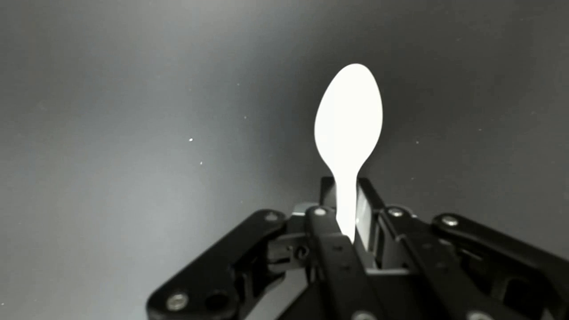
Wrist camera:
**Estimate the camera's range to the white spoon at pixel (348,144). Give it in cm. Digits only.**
16.9

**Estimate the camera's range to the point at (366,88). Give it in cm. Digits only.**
17.3

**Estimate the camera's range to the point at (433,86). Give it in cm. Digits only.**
18.9

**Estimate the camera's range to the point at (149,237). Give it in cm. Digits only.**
21.2

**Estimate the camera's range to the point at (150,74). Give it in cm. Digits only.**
18.0

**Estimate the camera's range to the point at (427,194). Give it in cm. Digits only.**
21.1

